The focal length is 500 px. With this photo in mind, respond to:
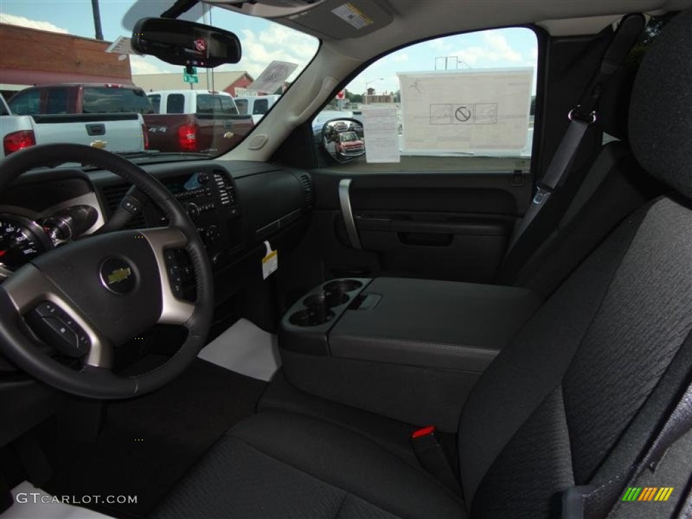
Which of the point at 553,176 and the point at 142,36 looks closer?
the point at 142,36

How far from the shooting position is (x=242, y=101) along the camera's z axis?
225 cm

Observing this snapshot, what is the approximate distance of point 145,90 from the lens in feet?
7.14

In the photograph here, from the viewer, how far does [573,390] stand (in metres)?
0.73

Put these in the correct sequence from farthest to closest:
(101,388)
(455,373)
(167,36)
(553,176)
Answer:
(553,176), (167,36), (455,373), (101,388)

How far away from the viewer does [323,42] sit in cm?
198

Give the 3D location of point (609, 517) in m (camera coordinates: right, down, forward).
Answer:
(0.28, 0.28, 0.54)

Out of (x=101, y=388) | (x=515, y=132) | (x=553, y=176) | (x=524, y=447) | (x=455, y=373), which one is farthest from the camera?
(x=515, y=132)

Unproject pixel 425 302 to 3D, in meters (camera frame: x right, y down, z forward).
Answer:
(0.24, 0.13, 1.51)

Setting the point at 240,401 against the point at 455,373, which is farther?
the point at 240,401

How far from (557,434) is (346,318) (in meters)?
0.78

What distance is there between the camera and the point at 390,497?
0.93 metres

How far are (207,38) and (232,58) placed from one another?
0.14 meters

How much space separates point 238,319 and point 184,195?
1034mm

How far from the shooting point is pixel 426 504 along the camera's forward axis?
92 centimetres

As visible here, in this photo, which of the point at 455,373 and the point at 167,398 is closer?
the point at 455,373

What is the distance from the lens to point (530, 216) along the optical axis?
1822 mm

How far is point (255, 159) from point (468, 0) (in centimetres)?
116

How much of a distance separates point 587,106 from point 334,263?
1.35 meters

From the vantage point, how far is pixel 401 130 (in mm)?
2219

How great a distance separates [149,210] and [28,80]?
113 centimetres

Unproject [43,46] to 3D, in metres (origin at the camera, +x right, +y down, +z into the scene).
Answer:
(-1.28, -0.90, 2.10)

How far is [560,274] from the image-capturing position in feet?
4.57
